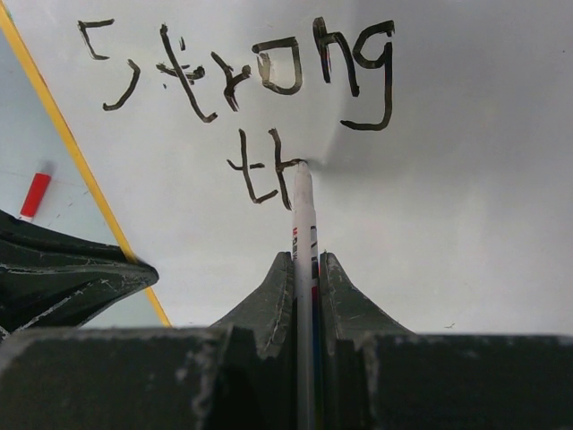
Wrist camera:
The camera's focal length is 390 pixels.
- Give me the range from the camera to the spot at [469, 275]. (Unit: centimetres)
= 21.5
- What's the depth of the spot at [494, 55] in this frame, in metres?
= 0.136
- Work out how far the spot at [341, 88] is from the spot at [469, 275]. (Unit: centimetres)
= 13.5
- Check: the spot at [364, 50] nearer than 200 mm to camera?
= yes
